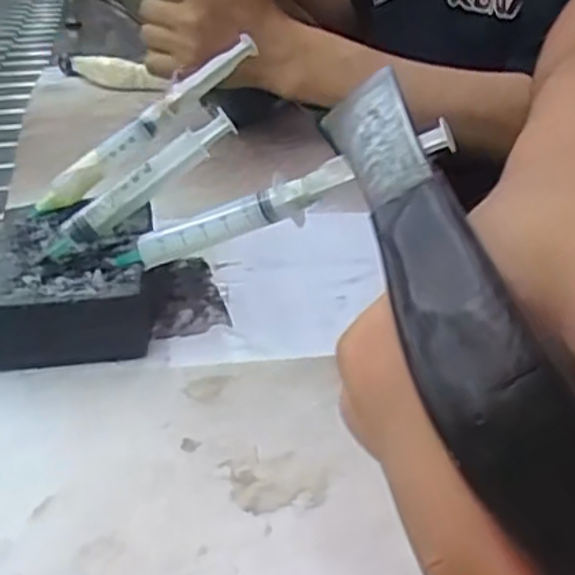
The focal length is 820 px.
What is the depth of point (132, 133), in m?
0.480
